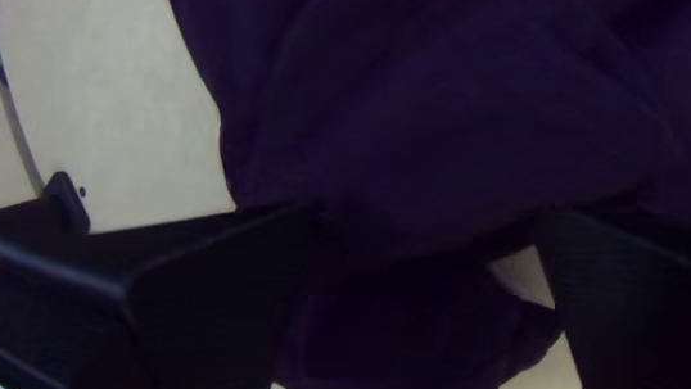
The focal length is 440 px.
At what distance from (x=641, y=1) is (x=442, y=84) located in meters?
0.075

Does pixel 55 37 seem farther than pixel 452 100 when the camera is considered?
Yes

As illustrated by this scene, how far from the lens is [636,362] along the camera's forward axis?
2.37 inches

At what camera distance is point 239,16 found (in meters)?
0.158

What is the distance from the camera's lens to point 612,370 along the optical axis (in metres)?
0.069

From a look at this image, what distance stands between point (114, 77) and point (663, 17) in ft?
0.878

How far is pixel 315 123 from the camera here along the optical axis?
13.9 cm

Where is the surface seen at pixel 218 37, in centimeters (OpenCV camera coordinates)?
(-5.3, -6.0, 16.5)

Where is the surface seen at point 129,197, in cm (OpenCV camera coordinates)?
(-12.7, 0.8, 23.8)

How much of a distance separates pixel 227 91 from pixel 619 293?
148 mm

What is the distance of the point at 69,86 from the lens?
239 millimetres

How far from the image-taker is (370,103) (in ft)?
0.426

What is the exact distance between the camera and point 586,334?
80 millimetres

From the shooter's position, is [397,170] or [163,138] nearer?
[397,170]

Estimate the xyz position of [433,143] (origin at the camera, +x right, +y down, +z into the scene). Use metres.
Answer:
(0.025, -0.015, 0.124)

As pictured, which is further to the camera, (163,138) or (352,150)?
(163,138)

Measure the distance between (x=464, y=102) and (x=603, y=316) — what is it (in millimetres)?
71

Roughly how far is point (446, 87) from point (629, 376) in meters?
0.090

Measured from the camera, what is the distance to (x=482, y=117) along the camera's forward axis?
0.388ft

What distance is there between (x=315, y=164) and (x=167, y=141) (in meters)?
0.117

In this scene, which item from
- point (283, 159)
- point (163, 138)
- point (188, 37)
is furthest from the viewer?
point (163, 138)

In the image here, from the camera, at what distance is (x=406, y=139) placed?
126 millimetres

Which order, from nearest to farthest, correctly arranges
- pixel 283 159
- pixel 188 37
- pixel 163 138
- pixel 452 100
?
pixel 452 100 < pixel 283 159 < pixel 188 37 < pixel 163 138
